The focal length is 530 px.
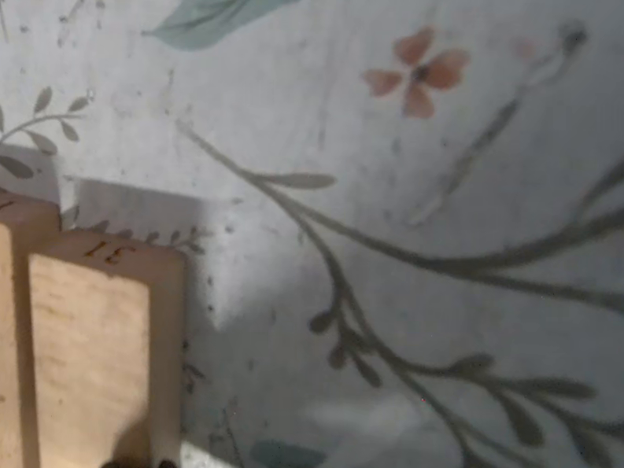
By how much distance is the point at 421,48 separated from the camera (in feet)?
0.249

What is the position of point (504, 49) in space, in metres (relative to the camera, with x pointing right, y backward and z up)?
(0.022, -0.074, 0.022)

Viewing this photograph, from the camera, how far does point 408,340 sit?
0.089 meters

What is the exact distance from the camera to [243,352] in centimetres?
9.6

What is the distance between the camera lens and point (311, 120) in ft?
0.267

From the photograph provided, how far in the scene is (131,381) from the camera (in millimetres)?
86

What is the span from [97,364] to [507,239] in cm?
6.4

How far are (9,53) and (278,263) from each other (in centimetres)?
6.3

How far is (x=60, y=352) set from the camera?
8.7cm

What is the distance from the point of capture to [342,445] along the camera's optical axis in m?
0.097

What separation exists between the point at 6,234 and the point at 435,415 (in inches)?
2.91

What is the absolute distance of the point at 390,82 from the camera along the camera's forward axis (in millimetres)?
78

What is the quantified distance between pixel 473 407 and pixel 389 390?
0.011 metres

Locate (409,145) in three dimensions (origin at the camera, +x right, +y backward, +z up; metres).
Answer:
(0.012, -0.080, 0.012)

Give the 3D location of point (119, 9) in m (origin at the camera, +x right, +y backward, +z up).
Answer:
(-0.031, -0.081, 0.035)

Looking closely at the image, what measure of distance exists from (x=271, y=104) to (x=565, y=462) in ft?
0.201

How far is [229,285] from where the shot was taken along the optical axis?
9.3 cm
